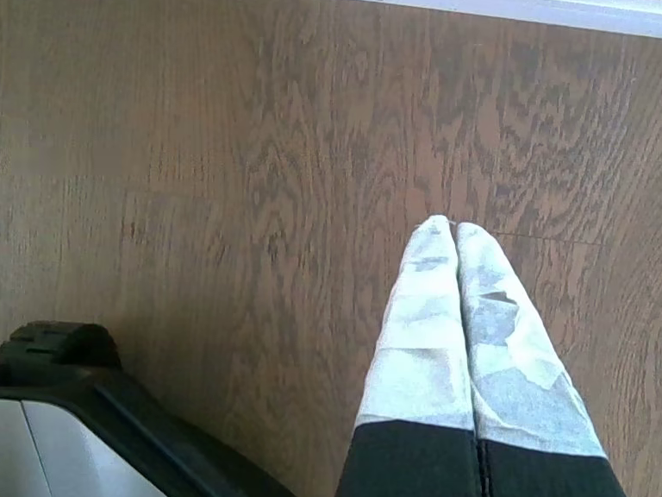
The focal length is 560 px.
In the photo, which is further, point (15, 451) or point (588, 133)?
point (588, 133)

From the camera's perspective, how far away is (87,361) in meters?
0.546

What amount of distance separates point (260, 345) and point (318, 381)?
0.237ft

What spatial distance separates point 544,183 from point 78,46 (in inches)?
19.65

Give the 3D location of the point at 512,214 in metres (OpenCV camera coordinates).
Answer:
(0.189, -0.035, 0.560)

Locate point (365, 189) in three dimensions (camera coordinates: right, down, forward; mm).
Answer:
(37, -61, 578)

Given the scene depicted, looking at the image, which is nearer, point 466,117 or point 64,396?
point 64,396

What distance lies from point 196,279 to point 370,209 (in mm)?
197

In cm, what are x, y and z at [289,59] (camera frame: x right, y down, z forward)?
(-4.0, -19.2, 58.2)

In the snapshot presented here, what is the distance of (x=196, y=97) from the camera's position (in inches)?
23.47

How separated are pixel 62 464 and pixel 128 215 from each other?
0.284 meters

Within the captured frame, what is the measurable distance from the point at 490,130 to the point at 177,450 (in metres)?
0.408

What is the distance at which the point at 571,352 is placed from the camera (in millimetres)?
562

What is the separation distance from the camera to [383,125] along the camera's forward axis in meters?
0.572

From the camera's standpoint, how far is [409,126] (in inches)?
22.40

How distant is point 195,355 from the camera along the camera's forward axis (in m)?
0.611

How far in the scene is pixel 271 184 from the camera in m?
0.591

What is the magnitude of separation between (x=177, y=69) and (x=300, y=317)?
0.283 meters

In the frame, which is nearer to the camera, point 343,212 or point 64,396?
point 64,396

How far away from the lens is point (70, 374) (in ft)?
1.394

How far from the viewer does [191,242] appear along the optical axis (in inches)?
23.82
